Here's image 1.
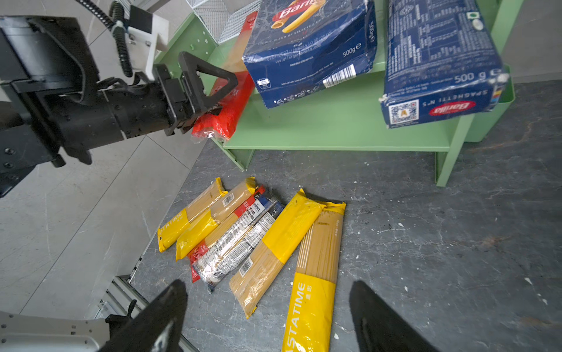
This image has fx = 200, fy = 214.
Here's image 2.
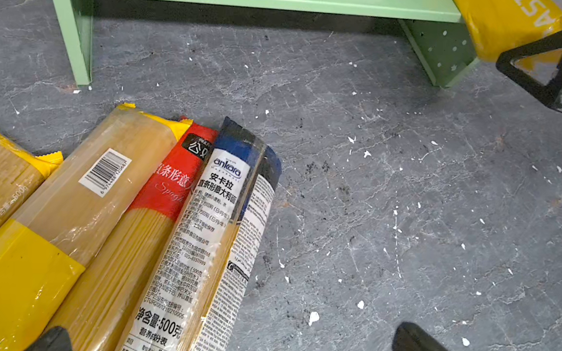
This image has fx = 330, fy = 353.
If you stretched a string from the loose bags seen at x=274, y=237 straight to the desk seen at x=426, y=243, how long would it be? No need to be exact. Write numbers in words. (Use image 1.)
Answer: twenty-nine centimetres
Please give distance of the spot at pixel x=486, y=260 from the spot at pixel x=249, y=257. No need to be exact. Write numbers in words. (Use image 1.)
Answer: forty-two centimetres
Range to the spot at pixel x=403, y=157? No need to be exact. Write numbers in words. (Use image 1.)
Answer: forty-four centimetres
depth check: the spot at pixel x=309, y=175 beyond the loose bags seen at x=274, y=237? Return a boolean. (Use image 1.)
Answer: true
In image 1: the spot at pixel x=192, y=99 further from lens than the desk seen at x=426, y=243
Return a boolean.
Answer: false
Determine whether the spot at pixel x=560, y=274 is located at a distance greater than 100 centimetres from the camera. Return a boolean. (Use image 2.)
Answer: false
